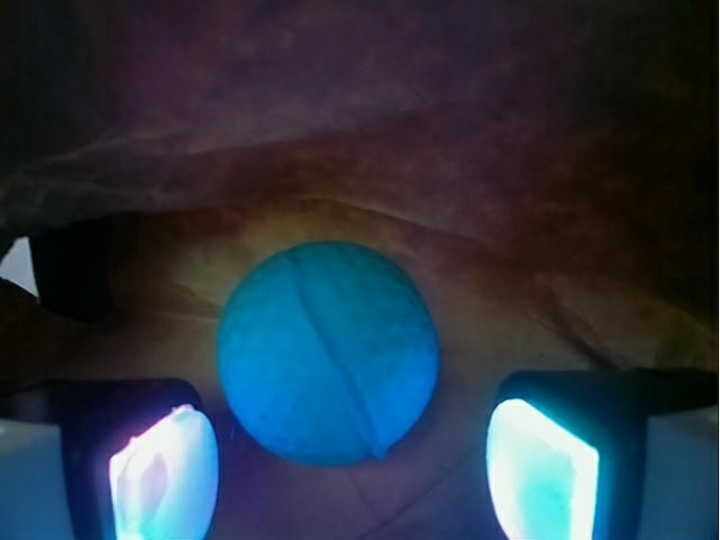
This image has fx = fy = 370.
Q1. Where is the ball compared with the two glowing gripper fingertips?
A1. The ball is between the two glowing fingertips and a little further up in the view.

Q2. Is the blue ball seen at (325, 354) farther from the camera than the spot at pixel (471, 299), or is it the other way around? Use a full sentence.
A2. From the camera's viewpoint, the farther of the blue ball seen at (325, 354) and the spot at pixel (471, 299) is the spot at pixel (471, 299).

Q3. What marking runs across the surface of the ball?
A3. A thin seam-like line

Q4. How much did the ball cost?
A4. The photo can't show that.

